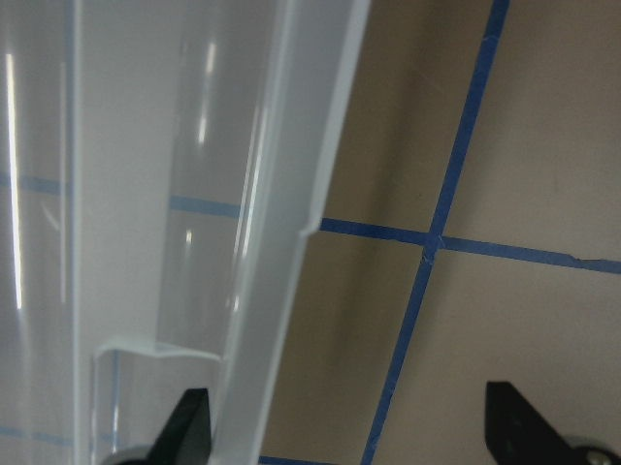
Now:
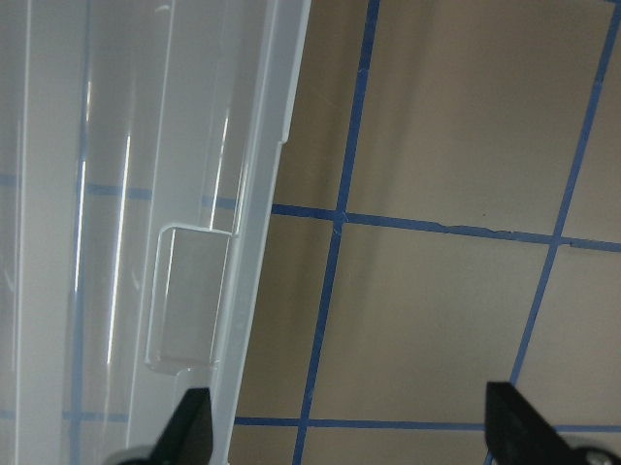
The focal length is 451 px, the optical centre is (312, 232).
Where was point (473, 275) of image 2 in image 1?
[608, 323]
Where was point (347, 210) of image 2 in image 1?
[445, 233]
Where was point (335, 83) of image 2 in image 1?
[446, 57]
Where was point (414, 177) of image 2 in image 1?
[546, 193]
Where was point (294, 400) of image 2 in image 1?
[354, 447]
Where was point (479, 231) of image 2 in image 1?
out of view
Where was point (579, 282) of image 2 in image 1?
out of view
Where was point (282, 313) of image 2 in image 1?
[347, 352]
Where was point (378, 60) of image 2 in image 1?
[516, 22]
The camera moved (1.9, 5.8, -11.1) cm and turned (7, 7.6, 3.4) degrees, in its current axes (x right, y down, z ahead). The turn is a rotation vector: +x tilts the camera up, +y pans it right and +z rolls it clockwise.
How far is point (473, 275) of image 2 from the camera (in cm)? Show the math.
Match in image 1: (608, 323)
Lens distortion: small
With the camera's turn undone = (608, 323) rotated by (-7, -7.6, -3.4) degrees = (542, 357)
Shift in y = 357 - 275 = 82 px
Pixels from centre = 357 - 232 = 125 px
Depth = (focal length · move down - pixels from centre · move ahead) / shift = (451 · 5.8 - 125 · (-11.1)) / 82 = (2615.8 - (-1387.5)) / 82 = 4003.3 / 82 = 48.8 cm
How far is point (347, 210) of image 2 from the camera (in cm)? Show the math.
Match in image 1: (445, 233)
Lens distortion: small
With the camera's turn undone = (445, 233) rotated by (-7, -7.6, -3.4) degrees = (384, 282)
Shift in y = 282 - 210 = 72 px
Pixels from centre = 282 - 232 = 50 px
Depth = (focal length · move down - pixels from centre · move ahead) / shift = (451 · 5.8 - 50 · (-11.1)) / 72 = (2615.8 - (-555)) / 72 = 3170.8 / 72 = 44.0 cm
